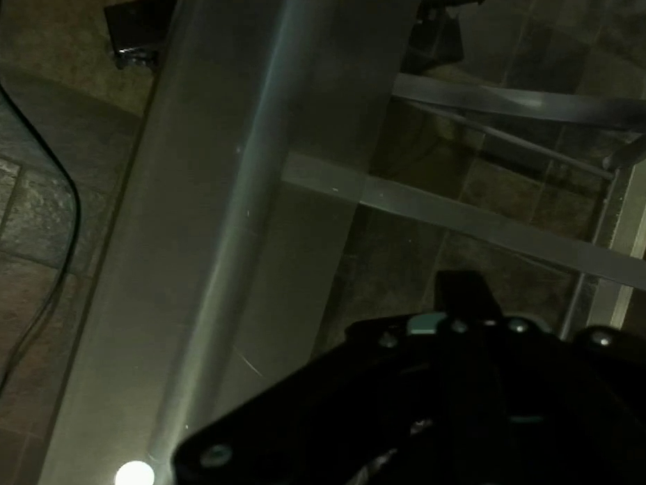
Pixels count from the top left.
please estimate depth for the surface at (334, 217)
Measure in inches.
9.9 inches
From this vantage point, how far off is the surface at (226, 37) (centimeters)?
23.6 centimeters
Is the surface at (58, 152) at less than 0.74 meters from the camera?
no
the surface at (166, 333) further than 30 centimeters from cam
no
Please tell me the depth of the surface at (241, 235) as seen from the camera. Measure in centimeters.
24.9 centimeters
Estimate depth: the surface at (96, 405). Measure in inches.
9.5 inches
